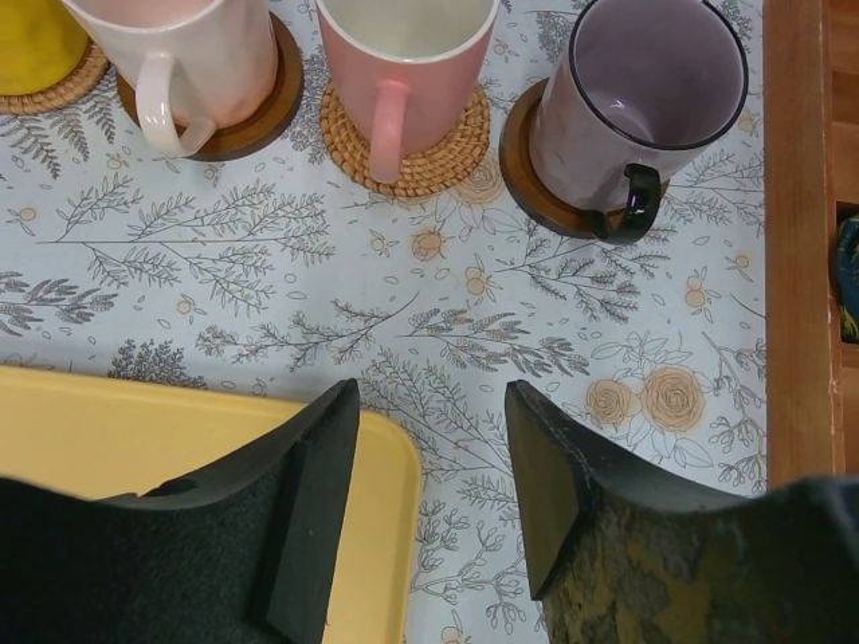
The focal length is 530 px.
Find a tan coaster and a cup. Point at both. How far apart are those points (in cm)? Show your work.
Tan coaster: at (427, 173), depth ≈ 31.9 cm
Cup: at (648, 86), depth ≈ 29.7 cm
Gap in the image plane ≈ 13.4 cm
Depth gap = 31.9 − 29.7 = 2.2 cm
Distance = √(gap in the image plane² + depth gap²) = √(13.4² + 2.2²) = 13.6 cm
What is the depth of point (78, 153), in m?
0.310
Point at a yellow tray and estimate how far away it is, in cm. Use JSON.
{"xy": [85, 436], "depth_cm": 27.9}
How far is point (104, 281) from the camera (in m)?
0.298
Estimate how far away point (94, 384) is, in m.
0.281
